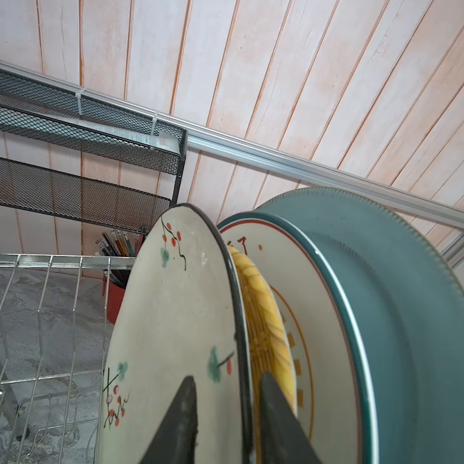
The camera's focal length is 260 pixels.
1. Sideways, where's the blue-grey plate at x=406, y=321 compared to the fingertips? Round it.
right by 0.08 meters
2. find the forward offset of the cream flowered plate at x=173, y=321 from the fingertips along the gripper's axis
Round it.
approximately 0.06 meters
3. Please report the distance between the lens and the yellow woven disc at x=259, y=321. Round it.
approximately 0.12 meters
4. How far to the left or right of where the gripper is pointing is the cream flowered plate at x=173, y=321? Round it.
left by 0.03 meters
